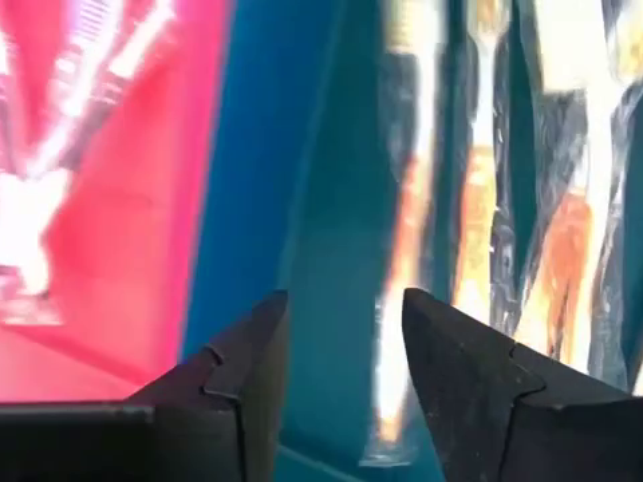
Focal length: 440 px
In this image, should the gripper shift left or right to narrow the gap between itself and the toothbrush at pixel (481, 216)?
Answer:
right
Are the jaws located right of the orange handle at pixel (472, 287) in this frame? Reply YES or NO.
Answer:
NO
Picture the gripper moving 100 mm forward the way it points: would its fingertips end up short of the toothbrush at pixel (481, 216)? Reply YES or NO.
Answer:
NO
